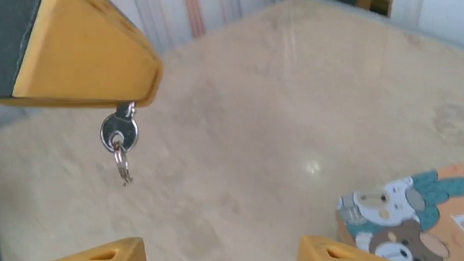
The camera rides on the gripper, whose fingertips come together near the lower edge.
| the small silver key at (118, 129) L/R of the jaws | Left. |
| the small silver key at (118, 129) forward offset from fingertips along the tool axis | 0.04 m. |
